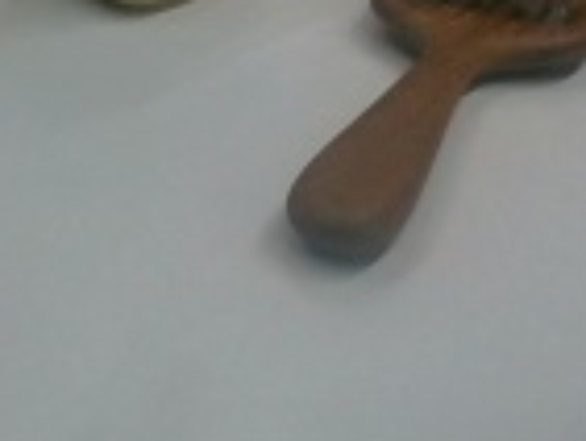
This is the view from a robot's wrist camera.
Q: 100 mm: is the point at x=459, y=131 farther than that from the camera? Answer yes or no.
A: Yes
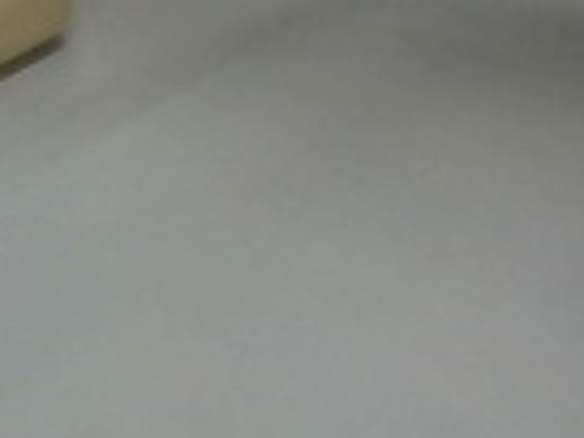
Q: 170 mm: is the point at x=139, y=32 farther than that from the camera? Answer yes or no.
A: Yes
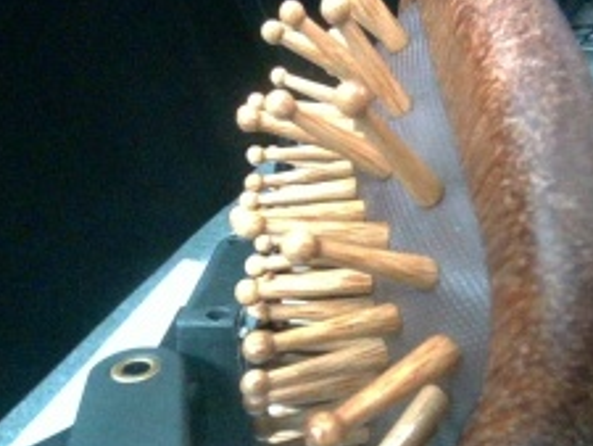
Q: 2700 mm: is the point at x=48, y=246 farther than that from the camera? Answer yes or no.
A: No
